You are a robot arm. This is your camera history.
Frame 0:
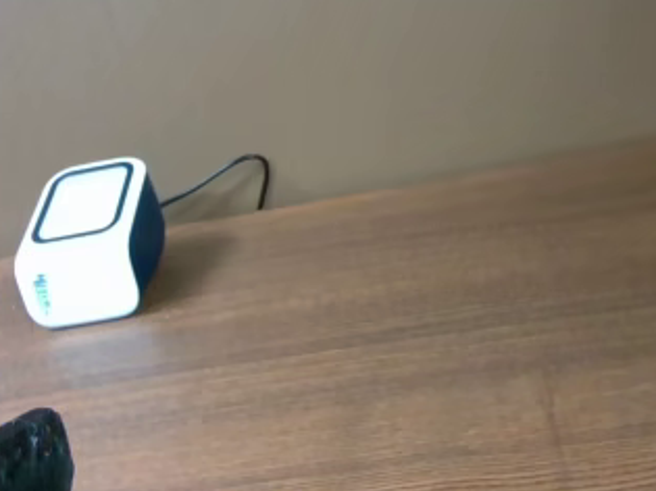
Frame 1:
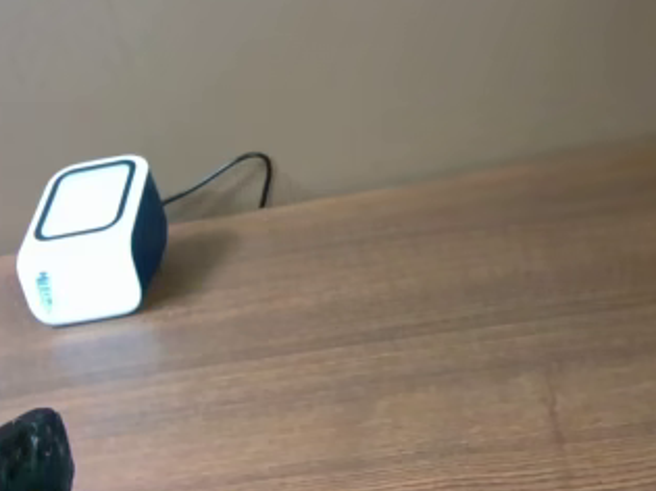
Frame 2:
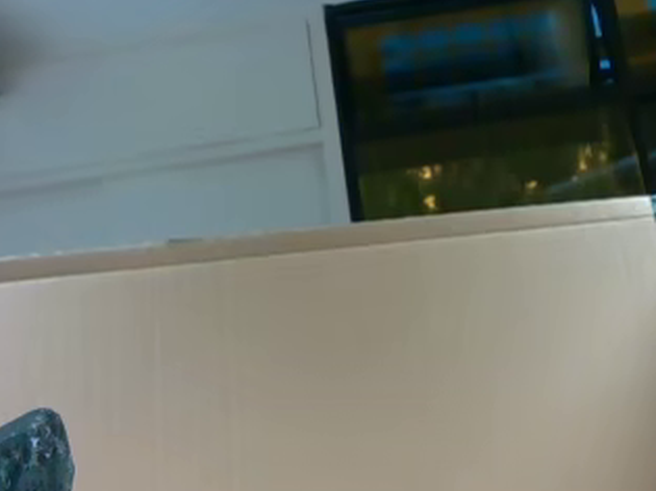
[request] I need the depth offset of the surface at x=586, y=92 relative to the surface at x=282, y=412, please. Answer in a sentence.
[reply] The range offset of the surface at x=586, y=92 beyond the surface at x=282, y=412 is 182 centimetres.
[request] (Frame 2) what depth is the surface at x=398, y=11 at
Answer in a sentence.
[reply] The surface at x=398, y=11 is at a depth of 285 centimetres.
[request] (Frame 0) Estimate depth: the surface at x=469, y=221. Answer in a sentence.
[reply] Looking through the camera, the surface at x=469, y=221 is about 54 centimetres away.
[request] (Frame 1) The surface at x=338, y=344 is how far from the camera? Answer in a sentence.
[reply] The depth of the surface at x=338, y=344 is 44 centimetres.
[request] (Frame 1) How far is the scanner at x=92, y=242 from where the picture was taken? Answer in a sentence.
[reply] From where the picture was taken, the scanner at x=92, y=242 is about 52 centimetres away.
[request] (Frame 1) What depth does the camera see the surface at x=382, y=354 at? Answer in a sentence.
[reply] The image puts the surface at x=382, y=354 at a depth of 42 centimetres.
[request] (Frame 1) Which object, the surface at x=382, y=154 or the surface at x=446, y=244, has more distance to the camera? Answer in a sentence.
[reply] Comparing the surface at x=382, y=154 with the surface at x=446, y=244, the object at greater depth is the surface at x=382, y=154.
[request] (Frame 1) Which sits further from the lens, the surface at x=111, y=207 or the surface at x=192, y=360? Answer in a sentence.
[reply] Given the surface at x=192, y=360 and the surface at x=111, y=207, the farther one from the lens is the surface at x=111, y=207.
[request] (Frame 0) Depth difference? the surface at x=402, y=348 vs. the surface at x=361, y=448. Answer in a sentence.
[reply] The additional distance from the camera to the surface at x=402, y=348, beyond the surface at x=361, y=448, is 6 centimetres.
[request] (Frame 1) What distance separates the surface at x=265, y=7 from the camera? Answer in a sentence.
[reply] The surface at x=265, y=7 has a depth from the camera of 57 centimetres.
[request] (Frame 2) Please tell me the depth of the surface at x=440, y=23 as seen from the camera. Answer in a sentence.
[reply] The range from the camera to the surface at x=440, y=23 is 283 centimetres.
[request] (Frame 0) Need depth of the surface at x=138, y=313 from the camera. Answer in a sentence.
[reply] Measured from the camera, the surface at x=138, y=313 is 54 centimetres away.
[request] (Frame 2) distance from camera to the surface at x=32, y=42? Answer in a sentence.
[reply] The distance between the lens and the surface at x=32, y=42 is 282 centimetres.
